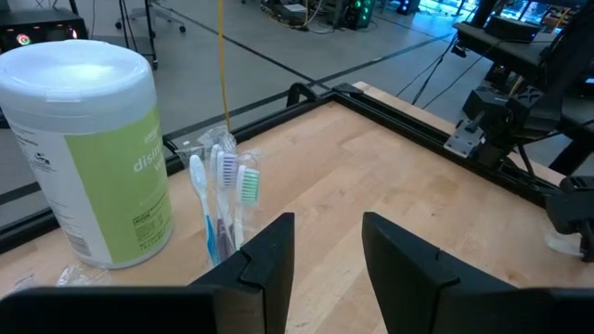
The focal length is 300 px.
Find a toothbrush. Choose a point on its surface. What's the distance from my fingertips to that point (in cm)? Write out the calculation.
Where the fingertips would meet: pixel (327, 222), depth ≈ 11.0 cm
Toothbrush: pixel (197, 167), depth ≈ 25.6 cm
Forward = object depth − fingertip depth = 25.6 − 11.0 = 14.6 cm
Right of the fingertips ≈ -9.7 cm
Down from the fingertips ≈ -2.1 cm
Distance = √(forward² + right² + down²) = √(14.6² + (-9.7)² + (-2.1)²) = 17.7 cm
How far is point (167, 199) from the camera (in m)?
0.341
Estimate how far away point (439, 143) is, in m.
0.638
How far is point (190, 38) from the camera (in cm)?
333.2
